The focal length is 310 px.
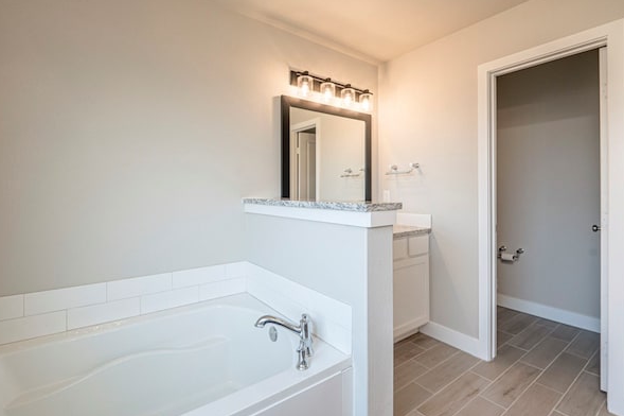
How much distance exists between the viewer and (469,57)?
2341 mm

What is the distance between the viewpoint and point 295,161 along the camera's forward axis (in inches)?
93.6

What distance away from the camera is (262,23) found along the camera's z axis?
7.26 feet

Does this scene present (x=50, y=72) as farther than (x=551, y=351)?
No

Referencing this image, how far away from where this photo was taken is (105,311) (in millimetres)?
1698

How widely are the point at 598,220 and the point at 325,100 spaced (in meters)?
2.56

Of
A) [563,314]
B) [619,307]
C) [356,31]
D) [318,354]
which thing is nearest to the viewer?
[318,354]

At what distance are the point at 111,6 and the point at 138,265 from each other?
1433 mm

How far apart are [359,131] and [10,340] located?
2663mm

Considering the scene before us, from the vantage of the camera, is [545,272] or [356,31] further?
[545,272]

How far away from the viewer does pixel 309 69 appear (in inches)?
98.0

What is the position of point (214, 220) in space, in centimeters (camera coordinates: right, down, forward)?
(-65, 8, 206)

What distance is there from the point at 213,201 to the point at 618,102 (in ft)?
7.80

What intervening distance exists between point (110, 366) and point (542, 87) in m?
4.04

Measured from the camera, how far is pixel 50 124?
1525mm

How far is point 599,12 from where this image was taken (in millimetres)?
1754

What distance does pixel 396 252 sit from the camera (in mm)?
2368

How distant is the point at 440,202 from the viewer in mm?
2579

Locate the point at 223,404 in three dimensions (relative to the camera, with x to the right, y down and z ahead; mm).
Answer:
(-304, 670, 1072)

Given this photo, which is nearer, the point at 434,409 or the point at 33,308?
the point at 33,308

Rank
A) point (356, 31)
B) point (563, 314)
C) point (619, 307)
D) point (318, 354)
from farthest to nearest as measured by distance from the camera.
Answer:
point (563, 314)
point (356, 31)
point (619, 307)
point (318, 354)

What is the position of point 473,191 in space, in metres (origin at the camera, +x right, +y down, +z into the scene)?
(1.21, -0.13, 2.35)

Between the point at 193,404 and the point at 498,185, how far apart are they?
3437 millimetres
